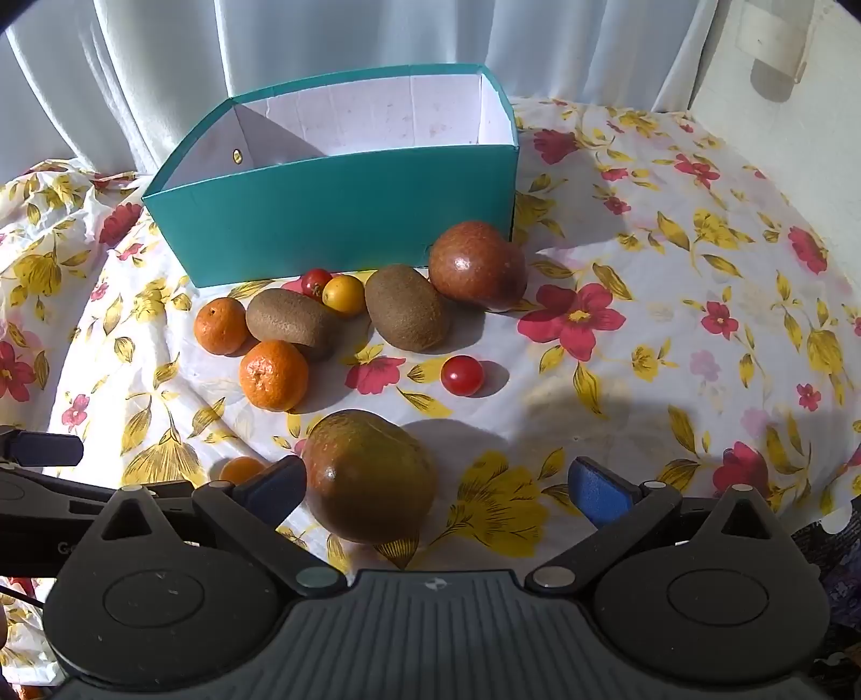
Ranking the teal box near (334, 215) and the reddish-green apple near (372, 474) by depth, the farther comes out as the teal box.
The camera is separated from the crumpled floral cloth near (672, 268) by 31.2 centimetres.
